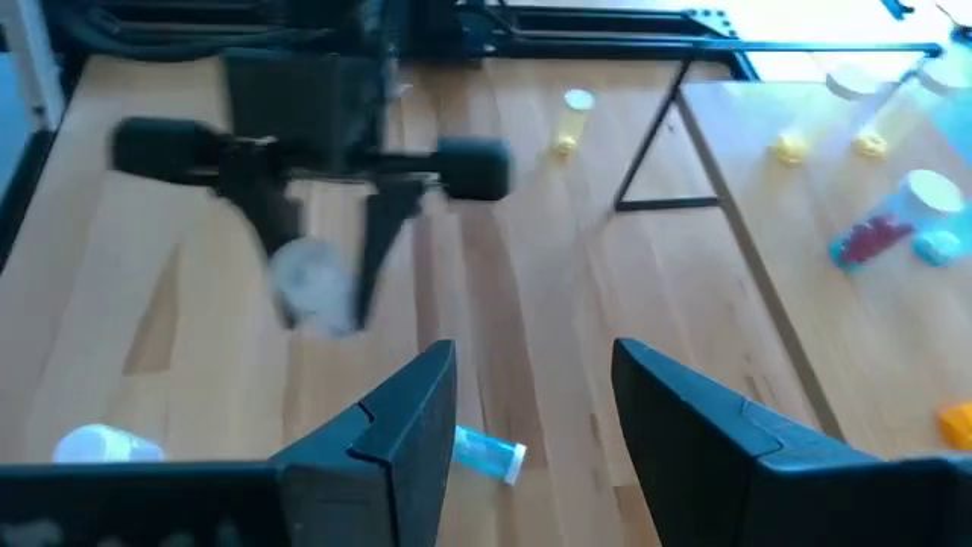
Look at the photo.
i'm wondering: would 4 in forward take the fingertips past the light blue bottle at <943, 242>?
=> no
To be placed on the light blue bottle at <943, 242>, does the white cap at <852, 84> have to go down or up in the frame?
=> down
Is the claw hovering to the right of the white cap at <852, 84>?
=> no
